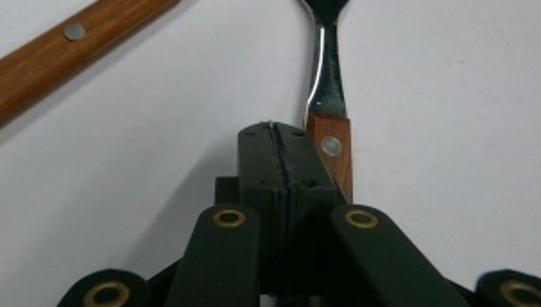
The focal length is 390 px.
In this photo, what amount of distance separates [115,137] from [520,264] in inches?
4.88

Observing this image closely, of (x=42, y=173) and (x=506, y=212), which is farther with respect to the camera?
(x=506, y=212)

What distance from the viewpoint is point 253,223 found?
0.069 metres

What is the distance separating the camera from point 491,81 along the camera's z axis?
0.464 feet

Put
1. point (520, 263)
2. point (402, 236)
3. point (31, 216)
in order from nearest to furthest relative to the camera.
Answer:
point (402, 236), point (31, 216), point (520, 263)

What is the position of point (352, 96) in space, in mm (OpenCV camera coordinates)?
(26, -19, 130)

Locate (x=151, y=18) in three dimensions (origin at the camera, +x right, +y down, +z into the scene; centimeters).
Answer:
(-3.9, -4.4, 12.3)

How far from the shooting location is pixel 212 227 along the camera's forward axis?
0.222ft

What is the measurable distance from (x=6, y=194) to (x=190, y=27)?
2.98 inches

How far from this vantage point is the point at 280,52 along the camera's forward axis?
0.429 ft

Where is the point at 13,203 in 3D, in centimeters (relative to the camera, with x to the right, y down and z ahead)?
(-7.0, 1.4, 10.1)

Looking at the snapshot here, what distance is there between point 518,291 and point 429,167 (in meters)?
0.069

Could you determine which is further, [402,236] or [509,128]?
[509,128]

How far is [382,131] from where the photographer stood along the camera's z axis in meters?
0.128

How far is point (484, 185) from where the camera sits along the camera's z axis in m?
0.127

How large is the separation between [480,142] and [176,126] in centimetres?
9.8

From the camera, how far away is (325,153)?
0.102 m

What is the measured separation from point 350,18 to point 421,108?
0.040 meters

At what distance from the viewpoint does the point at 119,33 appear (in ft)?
0.378

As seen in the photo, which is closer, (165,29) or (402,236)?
(402,236)

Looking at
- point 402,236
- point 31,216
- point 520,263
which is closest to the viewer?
point 402,236

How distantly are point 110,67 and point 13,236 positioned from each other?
0.056 m

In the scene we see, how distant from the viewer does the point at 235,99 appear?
0.122 metres
